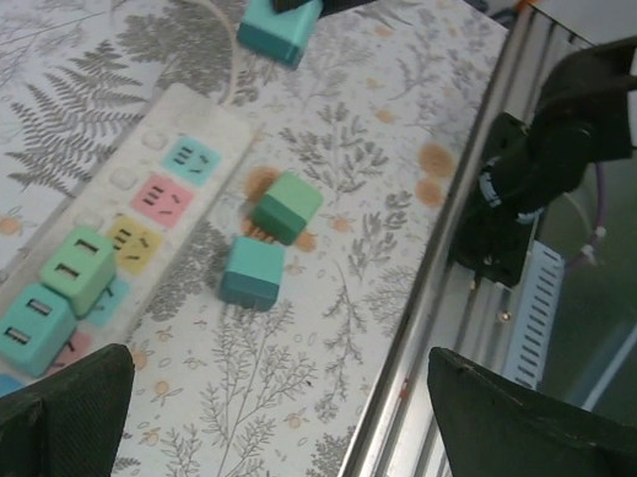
For horizontal centring in the image, the blue-green cube plug at (37, 325) has to move to the right.
Which way the blue-green cube plug at (37, 325) moves to reach the white power strip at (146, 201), left or right in the image: right.
To reach the white power strip, the teal plug at (274, 36) would have to move horizontally in the image, toward the left.
The teal plug at (274, 36) is the target; the vertical direction the blue-green cube plug at (37, 325) needs to travel in the image is up.
The vertical direction in the picture that takes the white power strip to the blue-green cube plug at (37, 325) is down.
